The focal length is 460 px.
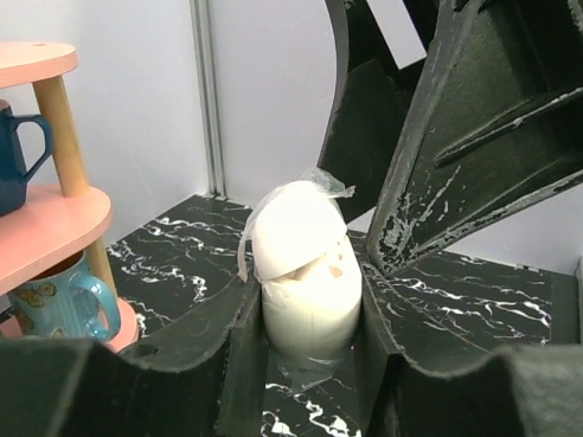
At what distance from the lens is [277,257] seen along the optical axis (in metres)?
0.105

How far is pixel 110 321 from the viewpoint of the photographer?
1.706 ft

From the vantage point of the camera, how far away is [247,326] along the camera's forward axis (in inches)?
3.51

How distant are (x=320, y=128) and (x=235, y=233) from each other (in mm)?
255

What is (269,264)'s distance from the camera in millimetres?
105

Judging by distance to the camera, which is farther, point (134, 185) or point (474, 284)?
point (134, 185)

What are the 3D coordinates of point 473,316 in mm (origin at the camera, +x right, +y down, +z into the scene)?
(253, 137, 630)

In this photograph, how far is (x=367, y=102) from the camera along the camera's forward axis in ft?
0.690

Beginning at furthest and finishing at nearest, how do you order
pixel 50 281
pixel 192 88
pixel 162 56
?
pixel 192 88
pixel 162 56
pixel 50 281

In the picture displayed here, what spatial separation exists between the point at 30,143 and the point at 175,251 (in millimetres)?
298

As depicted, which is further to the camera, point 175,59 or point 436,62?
point 175,59

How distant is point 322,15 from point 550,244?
1.814ft

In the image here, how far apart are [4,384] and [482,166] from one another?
12.8 centimetres

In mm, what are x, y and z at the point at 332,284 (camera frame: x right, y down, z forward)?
(9, 15, 104)

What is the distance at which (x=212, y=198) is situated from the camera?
983mm

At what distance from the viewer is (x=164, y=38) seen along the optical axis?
829mm

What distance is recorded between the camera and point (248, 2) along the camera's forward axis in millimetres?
833

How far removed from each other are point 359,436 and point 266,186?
3.018 feet

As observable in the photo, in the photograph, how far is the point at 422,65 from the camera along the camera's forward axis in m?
0.210

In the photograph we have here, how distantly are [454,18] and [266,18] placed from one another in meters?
0.777

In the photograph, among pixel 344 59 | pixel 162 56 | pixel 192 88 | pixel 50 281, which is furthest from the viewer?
pixel 192 88

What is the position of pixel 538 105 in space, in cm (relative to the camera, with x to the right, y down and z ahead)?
(7.1, -3.2, 12.8)

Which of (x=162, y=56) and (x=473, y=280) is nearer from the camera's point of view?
(x=473, y=280)
